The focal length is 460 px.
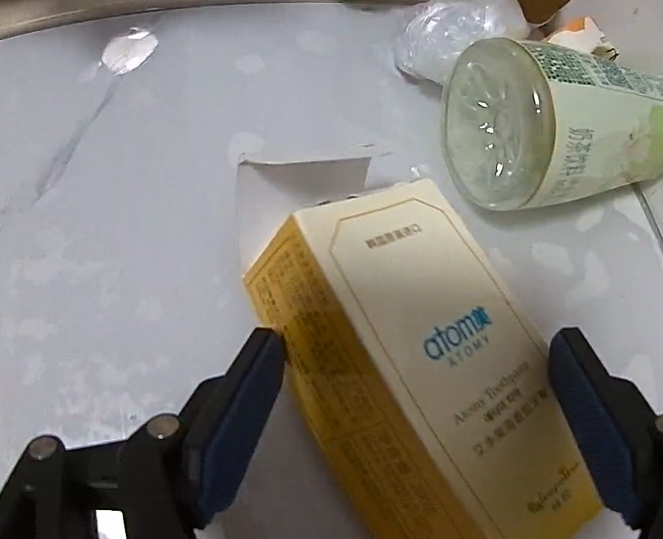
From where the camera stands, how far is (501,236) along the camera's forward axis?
0.179m

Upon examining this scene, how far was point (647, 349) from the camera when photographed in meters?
0.165

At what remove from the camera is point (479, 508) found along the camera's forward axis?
0.096 m

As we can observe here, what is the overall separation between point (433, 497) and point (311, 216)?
8.0 cm

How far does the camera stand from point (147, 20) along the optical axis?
0.669 ft

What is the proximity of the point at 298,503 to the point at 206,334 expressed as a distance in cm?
6.3

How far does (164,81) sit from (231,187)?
0.069 m

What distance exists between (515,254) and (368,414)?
4.00 inches

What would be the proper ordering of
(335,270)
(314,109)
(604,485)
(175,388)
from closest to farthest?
(604,485) < (335,270) < (175,388) < (314,109)

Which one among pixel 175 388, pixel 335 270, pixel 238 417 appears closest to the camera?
pixel 238 417

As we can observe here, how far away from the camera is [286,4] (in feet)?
0.721

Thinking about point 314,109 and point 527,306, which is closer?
point 527,306

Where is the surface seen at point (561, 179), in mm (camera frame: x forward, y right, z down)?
(147, 83, -31)

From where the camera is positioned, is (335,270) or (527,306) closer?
(335,270)

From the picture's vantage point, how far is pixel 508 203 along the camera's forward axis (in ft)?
0.537

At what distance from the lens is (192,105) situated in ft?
0.609

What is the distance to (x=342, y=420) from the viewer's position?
0.400 feet

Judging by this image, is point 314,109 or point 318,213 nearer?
point 318,213

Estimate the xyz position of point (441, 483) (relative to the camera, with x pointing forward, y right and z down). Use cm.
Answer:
(10.0, 2.4, 5.3)

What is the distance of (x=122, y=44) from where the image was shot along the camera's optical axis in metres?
0.195

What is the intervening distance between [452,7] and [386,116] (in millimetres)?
62

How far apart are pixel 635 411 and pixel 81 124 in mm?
221

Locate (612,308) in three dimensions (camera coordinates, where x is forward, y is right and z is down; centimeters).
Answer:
(17.1, 12.1, 2.1)
